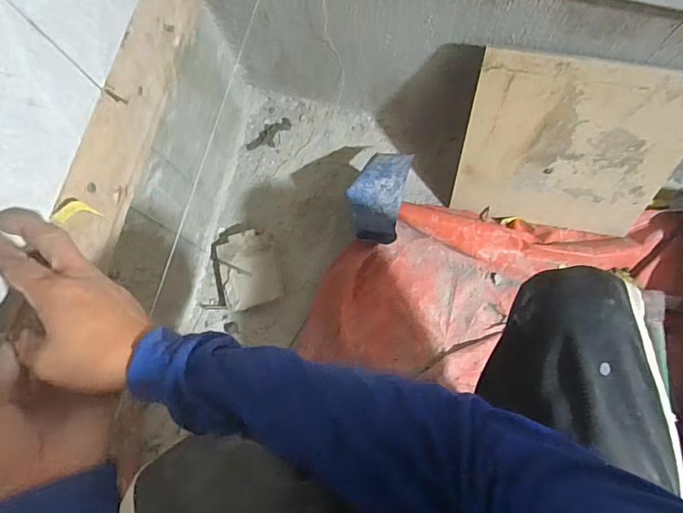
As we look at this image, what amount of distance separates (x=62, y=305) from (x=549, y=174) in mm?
621

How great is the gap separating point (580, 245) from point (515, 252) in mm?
106

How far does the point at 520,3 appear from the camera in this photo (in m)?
0.50

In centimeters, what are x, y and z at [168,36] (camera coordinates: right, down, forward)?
(-19.1, -24.6, 54.4)

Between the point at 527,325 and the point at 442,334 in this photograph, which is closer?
the point at 527,325

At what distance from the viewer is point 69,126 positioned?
433mm

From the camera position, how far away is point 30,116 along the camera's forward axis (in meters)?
0.40

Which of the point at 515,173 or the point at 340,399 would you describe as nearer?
the point at 340,399

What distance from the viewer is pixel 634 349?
35.9cm

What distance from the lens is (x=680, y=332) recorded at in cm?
68.2

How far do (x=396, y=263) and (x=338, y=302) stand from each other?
0.382 ft

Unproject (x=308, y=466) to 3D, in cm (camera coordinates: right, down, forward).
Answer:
(-2.0, 13.6, 30.5)

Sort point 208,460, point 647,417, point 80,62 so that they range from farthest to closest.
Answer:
point 80,62
point 647,417
point 208,460

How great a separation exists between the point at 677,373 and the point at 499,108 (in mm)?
496

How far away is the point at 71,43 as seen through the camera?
418 millimetres

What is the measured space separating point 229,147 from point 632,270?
27.54 inches

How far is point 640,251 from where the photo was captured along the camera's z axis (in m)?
0.71

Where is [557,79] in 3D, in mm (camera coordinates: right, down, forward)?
(265, -217, 548)

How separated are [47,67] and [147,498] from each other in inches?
13.26

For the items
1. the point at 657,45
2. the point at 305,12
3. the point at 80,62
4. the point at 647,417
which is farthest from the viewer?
the point at 305,12

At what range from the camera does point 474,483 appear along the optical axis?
10.60 inches

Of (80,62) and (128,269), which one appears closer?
(80,62)

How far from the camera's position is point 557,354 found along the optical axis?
0.37 m
